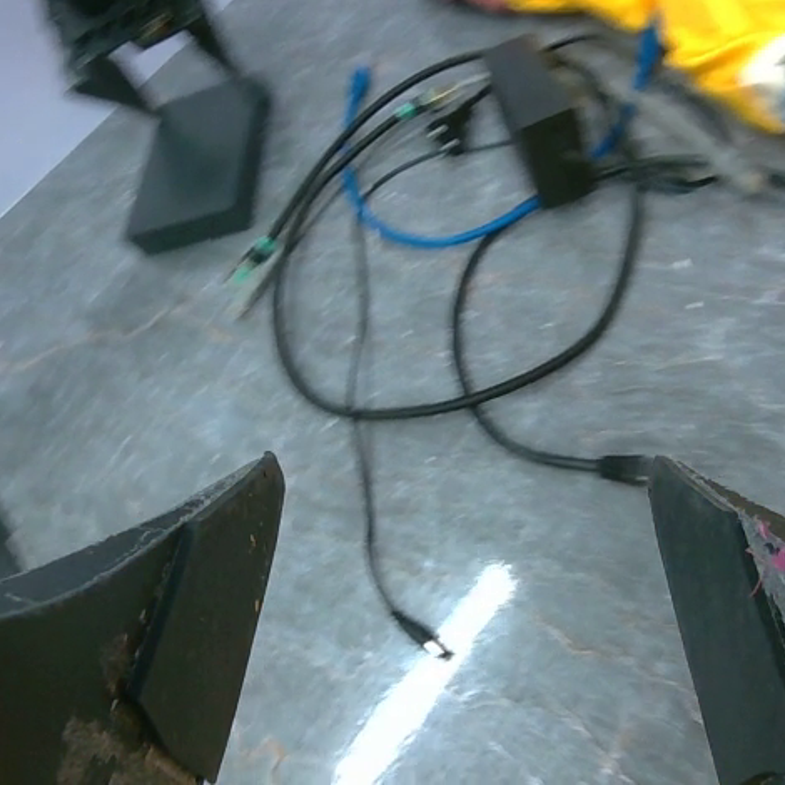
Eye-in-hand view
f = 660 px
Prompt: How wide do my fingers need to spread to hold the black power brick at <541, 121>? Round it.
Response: 4 centimeters.

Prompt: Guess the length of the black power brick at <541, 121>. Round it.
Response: 11 centimeters.

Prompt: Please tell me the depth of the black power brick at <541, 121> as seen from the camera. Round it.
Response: 36 centimeters.

